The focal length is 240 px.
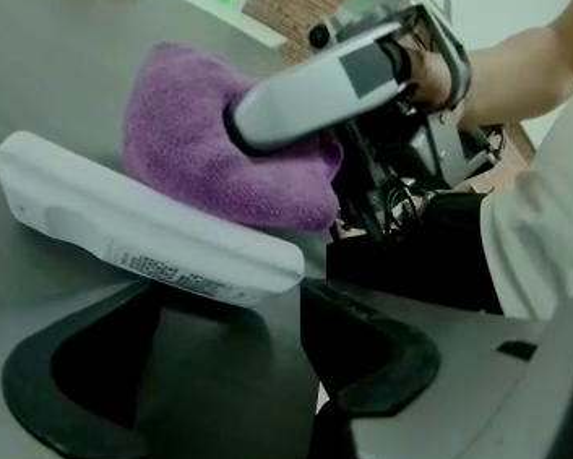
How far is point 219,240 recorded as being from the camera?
0.09 metres

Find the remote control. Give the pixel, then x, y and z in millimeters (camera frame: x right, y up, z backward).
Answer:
(138,223), at (-49, 0, -73)

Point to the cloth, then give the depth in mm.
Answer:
(210, 145), 89 mm

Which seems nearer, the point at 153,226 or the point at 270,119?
the point at 153,226

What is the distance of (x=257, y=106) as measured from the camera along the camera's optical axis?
9.5 centimetres

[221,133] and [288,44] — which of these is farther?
[288,44]

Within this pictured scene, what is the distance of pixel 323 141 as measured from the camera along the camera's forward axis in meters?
0.12

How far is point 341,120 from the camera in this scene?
10.9cm

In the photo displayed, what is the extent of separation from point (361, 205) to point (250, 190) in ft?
0.40

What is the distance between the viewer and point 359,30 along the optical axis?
0.13 meters

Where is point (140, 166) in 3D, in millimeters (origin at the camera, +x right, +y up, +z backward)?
(-61, 25, -88)

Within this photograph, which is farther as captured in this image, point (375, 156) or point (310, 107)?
point (375, 156)

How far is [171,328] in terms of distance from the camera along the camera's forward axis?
10.5cm

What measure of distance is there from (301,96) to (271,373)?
134 mm

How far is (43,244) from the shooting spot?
0.08 meters

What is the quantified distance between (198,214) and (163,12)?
0.59 meters

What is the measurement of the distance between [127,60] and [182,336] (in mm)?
274

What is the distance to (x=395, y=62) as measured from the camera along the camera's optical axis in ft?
0.39

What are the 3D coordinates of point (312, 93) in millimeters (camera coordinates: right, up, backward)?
(14, 59, -99)
